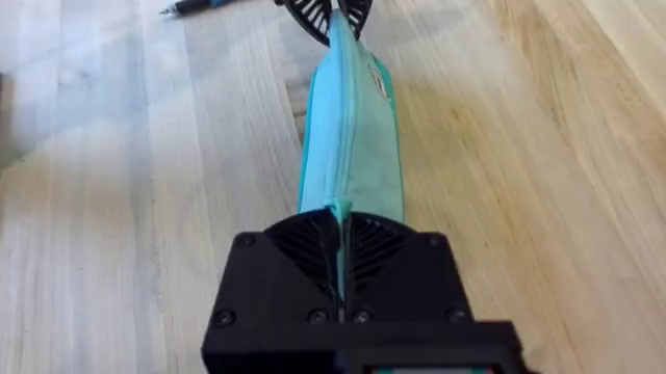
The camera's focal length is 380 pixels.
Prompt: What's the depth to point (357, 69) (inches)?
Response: 9.8 inches.

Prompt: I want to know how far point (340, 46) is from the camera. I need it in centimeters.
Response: Roughly 25.4 centimeters.

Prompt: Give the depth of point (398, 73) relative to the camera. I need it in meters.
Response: Maybe 0.372 meters.

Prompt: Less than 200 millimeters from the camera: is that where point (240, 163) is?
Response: Nope

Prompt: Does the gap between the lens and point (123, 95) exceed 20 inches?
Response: Nope

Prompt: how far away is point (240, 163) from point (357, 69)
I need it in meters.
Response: Estimated: 0.150 meters.

